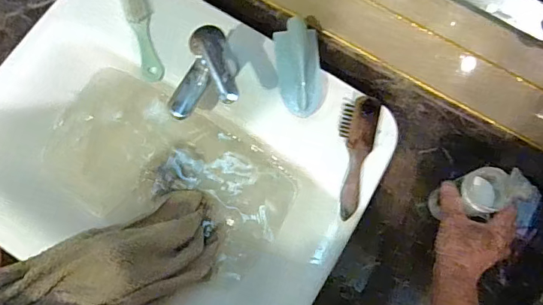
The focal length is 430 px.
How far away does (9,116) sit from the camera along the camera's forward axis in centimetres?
62.9

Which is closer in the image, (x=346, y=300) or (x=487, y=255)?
(x=487, y=255)

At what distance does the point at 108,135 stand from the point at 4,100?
0.149 m

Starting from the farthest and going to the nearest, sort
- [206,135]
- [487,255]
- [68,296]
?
[206,135] → [487,255] → [68,296]

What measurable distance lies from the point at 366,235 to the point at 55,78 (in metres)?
0.530

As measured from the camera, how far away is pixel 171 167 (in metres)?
0.643

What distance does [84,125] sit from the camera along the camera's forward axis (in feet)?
2.165

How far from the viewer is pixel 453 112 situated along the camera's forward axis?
2.093 feet

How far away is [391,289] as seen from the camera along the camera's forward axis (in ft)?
2.174

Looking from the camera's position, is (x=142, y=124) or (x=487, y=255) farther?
(x=142, y=124)

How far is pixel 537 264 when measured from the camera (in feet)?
2.034

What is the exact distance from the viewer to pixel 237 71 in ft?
2.062

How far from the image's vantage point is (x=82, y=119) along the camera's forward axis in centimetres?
66.1

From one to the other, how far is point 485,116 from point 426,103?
0.270ft

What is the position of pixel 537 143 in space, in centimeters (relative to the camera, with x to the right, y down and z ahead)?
(36.8, -1.3, 60.2)

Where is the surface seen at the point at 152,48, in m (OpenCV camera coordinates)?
(-0.176, -0.154, 0.642)

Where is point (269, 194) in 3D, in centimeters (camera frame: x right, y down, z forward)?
(-0.3, 6.3, 65.1)

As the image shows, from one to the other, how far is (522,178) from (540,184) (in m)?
0.037

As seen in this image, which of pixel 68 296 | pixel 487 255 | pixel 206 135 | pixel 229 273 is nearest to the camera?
pixel 68 296

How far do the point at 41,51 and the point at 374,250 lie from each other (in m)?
0.583

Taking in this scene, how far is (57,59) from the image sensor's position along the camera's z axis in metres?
0.642

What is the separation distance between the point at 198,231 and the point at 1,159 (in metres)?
0.305

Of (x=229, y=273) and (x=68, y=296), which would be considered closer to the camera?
(x=68, y=296)
